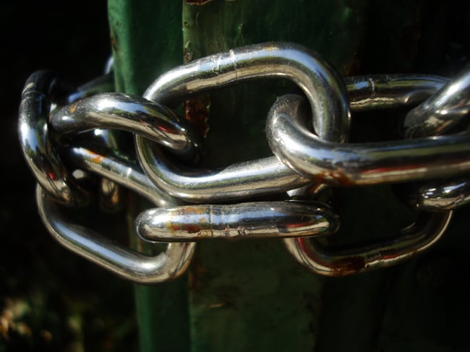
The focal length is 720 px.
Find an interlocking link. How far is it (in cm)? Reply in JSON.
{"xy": [233, 73], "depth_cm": 17.1}
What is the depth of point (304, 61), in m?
0.167
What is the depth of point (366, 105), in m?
0.171
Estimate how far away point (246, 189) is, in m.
0.174
